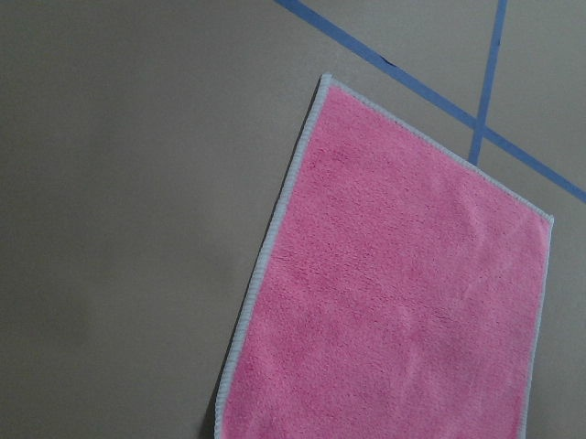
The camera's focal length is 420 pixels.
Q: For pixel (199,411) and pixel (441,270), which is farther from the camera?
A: Pixel (441,270).
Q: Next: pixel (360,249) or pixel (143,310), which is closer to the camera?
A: Pixel (143,310).
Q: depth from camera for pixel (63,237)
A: 20.4 centimetres.
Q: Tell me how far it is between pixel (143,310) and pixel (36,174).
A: 8.3 centimetres.
